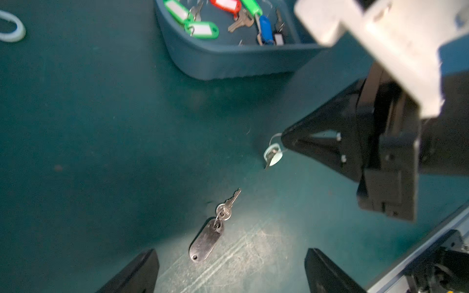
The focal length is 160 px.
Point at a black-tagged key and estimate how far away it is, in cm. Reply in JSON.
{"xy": [206, 239], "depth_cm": 18.2}
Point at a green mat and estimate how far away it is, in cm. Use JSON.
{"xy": [76, 152], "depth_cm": 15.7}
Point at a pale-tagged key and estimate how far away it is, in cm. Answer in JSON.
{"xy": [273, 154], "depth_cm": 21.1}
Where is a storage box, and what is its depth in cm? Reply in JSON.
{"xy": [228, 60], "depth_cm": 17.1}
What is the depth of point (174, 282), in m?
0.165
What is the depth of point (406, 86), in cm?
7.7
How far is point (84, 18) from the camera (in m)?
0.179
